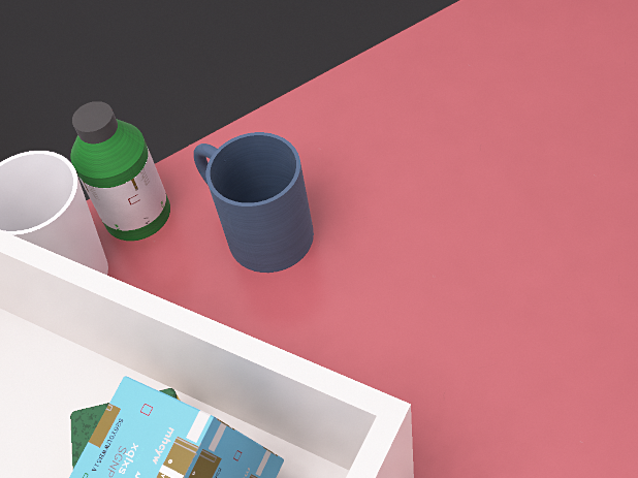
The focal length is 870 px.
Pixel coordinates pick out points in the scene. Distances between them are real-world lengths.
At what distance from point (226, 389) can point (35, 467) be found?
0.504 ft

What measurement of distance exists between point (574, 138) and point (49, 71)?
54.42 inches

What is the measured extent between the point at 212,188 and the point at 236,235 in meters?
0.045

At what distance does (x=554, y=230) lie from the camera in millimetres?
672

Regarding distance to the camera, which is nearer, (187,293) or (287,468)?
(287,468)

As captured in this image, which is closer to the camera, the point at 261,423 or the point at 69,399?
the point at 261,423

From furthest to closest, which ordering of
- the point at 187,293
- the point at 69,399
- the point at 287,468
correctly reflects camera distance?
1. the point at 187,293
2. the point at 69,399
3. the point at 287,468

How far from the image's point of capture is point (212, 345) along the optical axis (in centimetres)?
51.1

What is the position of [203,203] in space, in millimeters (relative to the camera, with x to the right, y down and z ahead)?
(-96, -29, 724)

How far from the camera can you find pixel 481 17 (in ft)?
2.683

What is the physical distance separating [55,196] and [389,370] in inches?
11.23

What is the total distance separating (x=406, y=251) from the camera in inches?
26.61

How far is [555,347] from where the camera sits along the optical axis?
616 mm

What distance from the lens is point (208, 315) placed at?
0.661 m

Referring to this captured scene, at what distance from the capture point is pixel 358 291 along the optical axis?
660mm

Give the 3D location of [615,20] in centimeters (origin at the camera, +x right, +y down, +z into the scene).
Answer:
(27.3, -20.1, 79.7)

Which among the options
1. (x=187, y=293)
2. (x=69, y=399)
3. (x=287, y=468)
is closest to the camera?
(x=287, y=468)

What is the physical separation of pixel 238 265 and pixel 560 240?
250 millimetres

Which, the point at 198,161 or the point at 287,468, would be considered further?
the point at 198,161

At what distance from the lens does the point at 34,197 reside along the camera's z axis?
25.91 inches

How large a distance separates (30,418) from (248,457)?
21.9cm

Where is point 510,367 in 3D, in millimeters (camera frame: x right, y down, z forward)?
(135, 90, 611)

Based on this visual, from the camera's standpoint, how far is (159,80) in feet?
5.836
